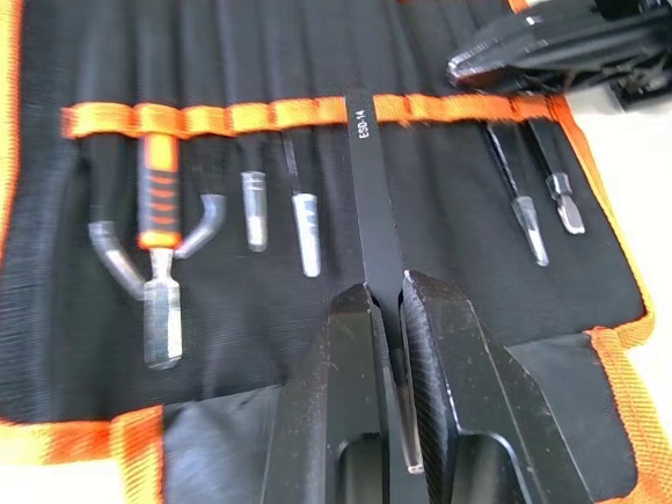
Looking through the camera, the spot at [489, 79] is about 6.7 inches away.
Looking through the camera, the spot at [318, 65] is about 6.7 inches away.
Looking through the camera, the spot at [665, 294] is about 6.9 inches away.
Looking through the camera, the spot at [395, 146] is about 6.5 inches away.
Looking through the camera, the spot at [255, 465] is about 4.5 inches away.
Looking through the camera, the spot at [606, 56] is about 6.3 inches away.
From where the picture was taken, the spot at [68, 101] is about 5.5 inches away.
